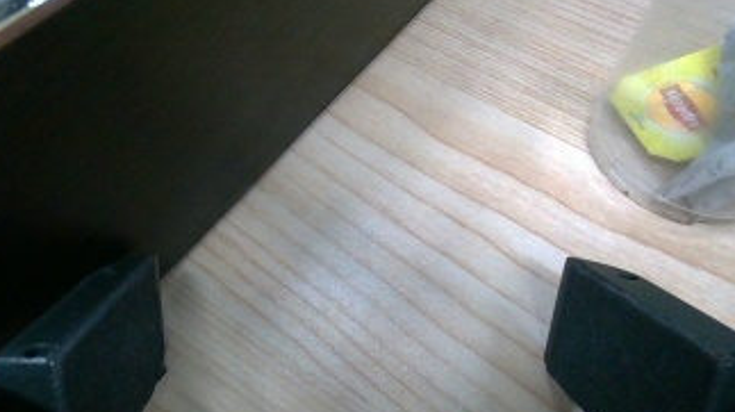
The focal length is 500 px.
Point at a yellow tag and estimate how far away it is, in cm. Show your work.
Position in the image: (663, 99)
Opposite edges: (662, 64), (695, 156)
Size in the image = sqrt((695 - 662)^2 + (156 - 64)^2) = 98 px
Real size ≈ 2.1 cm
Depth = focal length * real size / size in the image = 500 * 2.1 / 98 = 10.7 cm
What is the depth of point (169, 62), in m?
0.074
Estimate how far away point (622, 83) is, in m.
0.116
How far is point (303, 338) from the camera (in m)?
0.103
